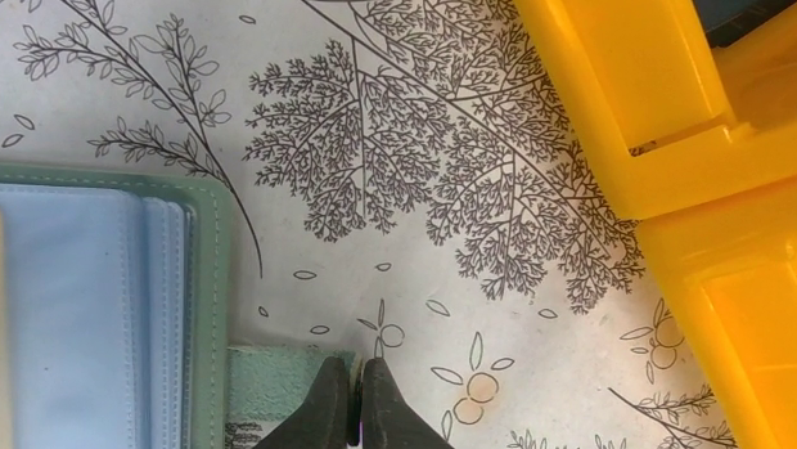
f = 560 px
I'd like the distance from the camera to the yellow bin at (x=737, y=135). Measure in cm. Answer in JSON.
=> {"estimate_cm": 10.7}
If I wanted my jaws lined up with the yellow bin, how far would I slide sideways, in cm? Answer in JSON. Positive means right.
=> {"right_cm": 7.4}
